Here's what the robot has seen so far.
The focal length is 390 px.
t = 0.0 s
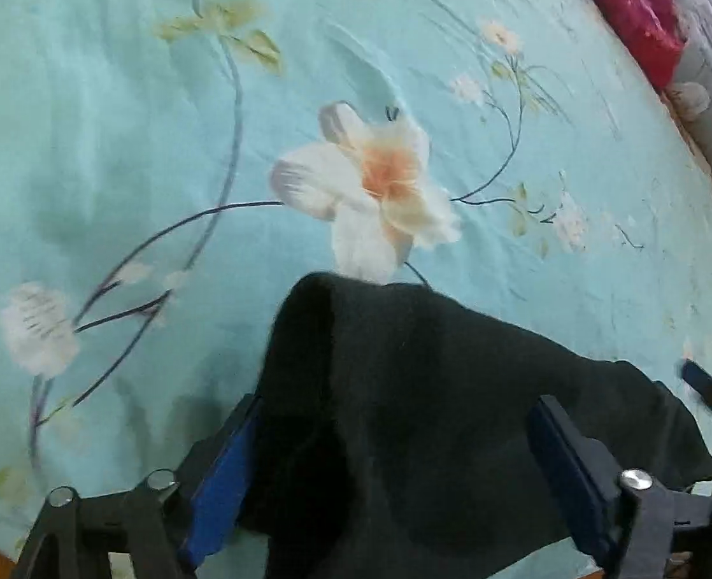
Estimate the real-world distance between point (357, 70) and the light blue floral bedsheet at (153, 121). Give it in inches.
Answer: approximately 4.9 in
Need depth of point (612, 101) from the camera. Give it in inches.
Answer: approximately 17.9 in
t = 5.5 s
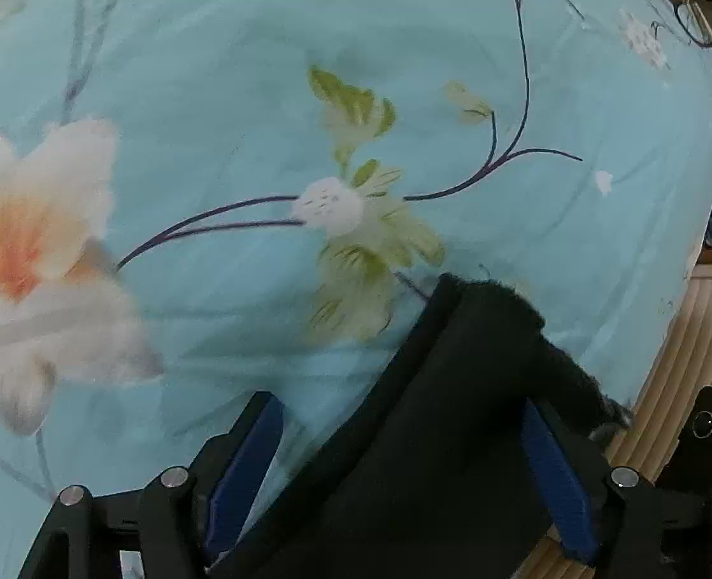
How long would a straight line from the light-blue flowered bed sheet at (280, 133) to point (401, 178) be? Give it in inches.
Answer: approximately 1.8 in
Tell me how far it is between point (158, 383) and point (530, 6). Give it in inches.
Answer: approximately 9.0 in
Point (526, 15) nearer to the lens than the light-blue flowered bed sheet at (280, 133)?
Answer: no
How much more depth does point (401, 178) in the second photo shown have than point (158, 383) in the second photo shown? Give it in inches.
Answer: approximately 0.9 in
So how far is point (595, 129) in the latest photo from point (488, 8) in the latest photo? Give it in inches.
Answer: approximately 3.2 in
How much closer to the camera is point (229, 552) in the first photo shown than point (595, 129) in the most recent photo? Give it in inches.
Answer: 0.9 in
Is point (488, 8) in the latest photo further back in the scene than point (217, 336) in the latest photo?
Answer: yes
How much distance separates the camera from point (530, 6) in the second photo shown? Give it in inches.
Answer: approximately 5.8 in
